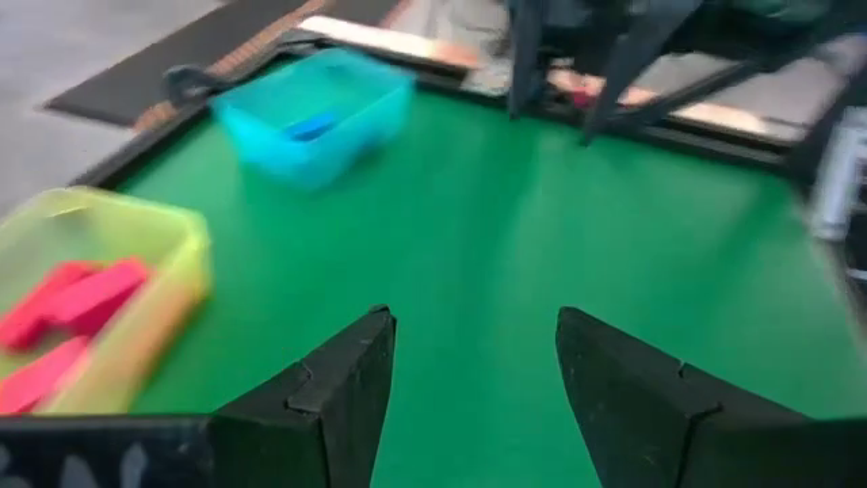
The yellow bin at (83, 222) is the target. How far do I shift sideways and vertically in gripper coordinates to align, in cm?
Move the gripper 28.9 centimeters left and 4.2 centimeters down.
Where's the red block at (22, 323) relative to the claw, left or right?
Hmm, left.
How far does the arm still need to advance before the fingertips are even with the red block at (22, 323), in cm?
About 16.7 centimeters, forward only.
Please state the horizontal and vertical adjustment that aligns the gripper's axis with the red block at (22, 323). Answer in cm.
To center the red block at (22, 323) on the tool axis, the gripper moves 29.8 centimeters left and 9.6 centimeters down.
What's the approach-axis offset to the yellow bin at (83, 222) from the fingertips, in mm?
I'd say 229 millimeters.
